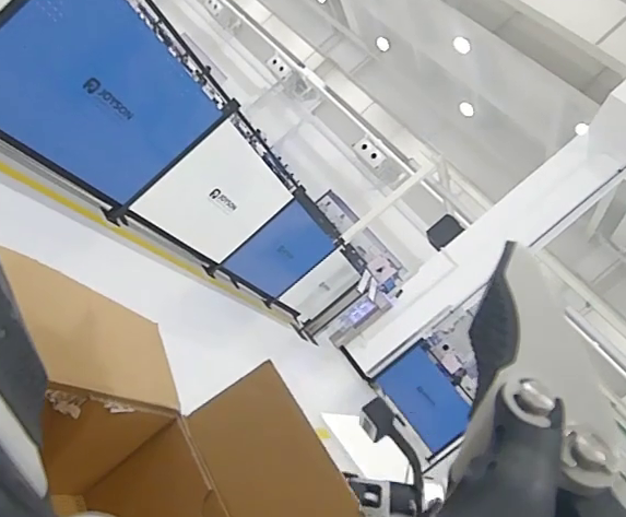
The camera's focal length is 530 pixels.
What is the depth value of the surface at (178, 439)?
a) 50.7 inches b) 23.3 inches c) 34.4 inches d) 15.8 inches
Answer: b) 23.3 inches
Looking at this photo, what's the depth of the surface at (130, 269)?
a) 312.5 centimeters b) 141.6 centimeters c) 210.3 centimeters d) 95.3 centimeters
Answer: a) 312.5 centimeters
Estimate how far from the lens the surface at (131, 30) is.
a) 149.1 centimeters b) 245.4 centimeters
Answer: b) 245.4 centimeters
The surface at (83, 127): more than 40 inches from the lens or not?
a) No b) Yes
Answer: b) Yes
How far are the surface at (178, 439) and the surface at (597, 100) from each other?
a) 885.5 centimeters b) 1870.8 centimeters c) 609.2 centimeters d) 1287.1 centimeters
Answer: c) 609.2 centimeters
